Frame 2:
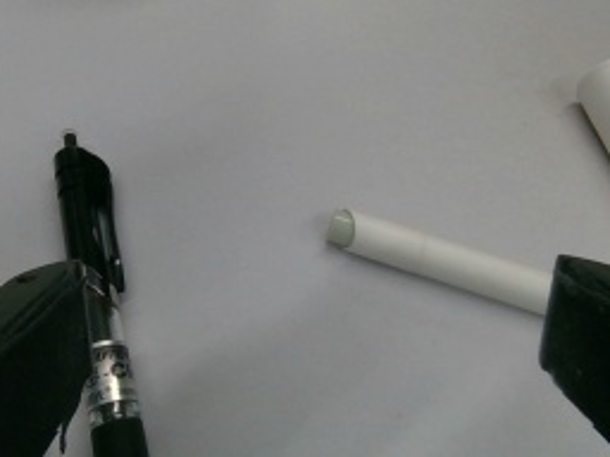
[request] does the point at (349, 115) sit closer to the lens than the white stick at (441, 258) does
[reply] No.
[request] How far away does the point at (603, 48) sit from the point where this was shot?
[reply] 26.9 centimetres.
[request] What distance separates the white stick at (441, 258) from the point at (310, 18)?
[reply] 13.4 centimetres.
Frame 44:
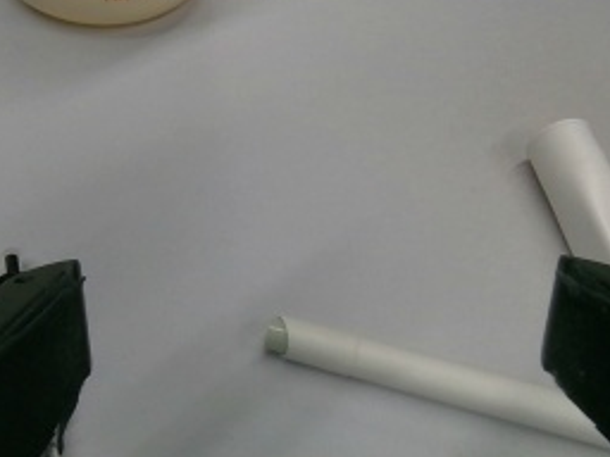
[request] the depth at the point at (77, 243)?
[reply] 17.7 centimetres.
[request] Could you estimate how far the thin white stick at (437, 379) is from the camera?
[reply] 16.3 centimetres.
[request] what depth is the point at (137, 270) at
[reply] 17.5 centimetres.
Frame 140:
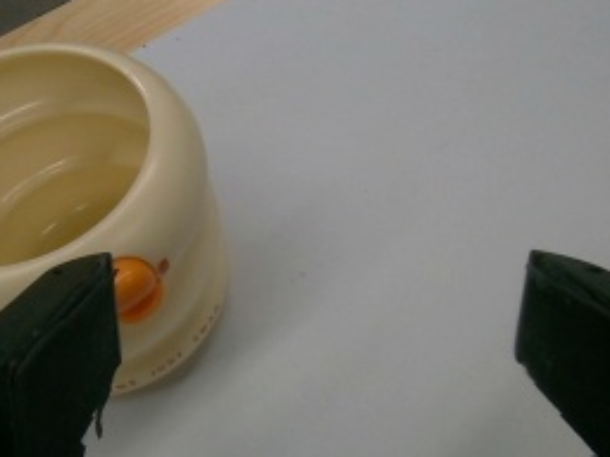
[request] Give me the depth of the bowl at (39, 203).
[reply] 18.9 centimetres.
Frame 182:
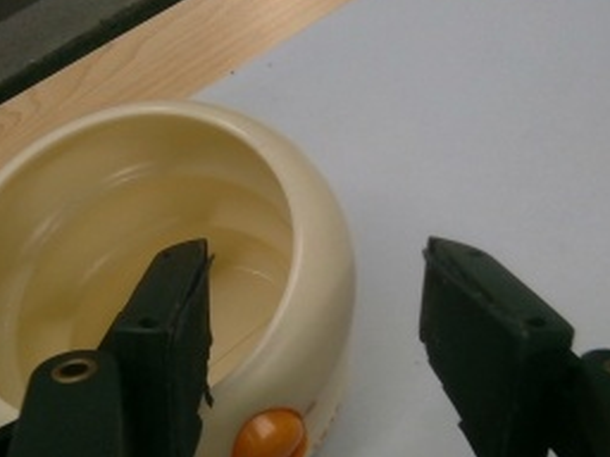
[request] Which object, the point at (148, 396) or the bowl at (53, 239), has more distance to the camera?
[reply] The bowl at (53, 239).
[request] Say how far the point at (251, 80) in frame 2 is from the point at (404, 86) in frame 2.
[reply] 6.4 centimetres.
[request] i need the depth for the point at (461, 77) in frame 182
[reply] 26.8 centimetres.
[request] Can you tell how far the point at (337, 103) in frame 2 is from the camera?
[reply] 20.7 centimetres.
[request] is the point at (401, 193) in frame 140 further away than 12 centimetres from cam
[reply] Yes.
